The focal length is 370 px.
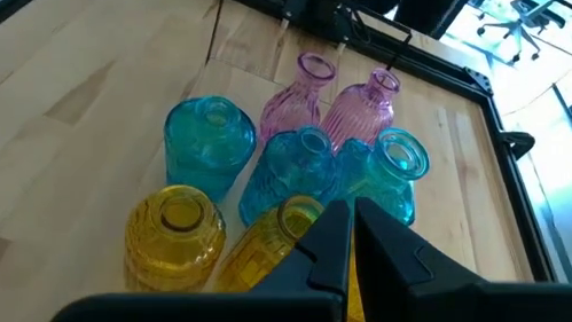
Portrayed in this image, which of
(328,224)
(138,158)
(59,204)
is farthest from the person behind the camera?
(138,158)

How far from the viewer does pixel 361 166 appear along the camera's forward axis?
0.280m

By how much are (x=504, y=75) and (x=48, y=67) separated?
11.112ft

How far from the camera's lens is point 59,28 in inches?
18.52

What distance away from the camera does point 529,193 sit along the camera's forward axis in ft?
1.891

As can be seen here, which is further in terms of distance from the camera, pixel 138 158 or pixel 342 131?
pixel 138 158

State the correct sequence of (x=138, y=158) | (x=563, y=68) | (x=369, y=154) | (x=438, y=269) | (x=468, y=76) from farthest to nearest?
(x=563, y=68) → (x=468, y=76) → (x=138, y=158) → (x=369, y=154) → (x=438, y=269)

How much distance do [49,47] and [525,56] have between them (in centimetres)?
391.5

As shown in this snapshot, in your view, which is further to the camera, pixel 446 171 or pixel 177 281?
pixel 446 171

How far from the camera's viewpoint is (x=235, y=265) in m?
0.267

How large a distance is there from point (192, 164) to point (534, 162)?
8.629 ft

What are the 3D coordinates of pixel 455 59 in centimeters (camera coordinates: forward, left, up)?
(76.9, -36.3, 21.8)

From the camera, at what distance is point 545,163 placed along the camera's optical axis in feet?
7.679

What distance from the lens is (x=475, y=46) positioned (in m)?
3.177

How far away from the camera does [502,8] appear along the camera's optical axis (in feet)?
10.753

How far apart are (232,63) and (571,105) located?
11.573ft

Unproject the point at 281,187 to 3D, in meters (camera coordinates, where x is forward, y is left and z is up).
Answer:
(0.290, 0.003, -0.020)

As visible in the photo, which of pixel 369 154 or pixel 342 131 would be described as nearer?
pixel 369 154

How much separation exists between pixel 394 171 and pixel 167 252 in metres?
0.160

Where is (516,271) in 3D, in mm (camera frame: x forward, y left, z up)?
(478, -307, -147)

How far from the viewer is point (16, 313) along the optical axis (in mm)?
288

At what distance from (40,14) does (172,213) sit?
0.402 m

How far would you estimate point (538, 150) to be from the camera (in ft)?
7.899
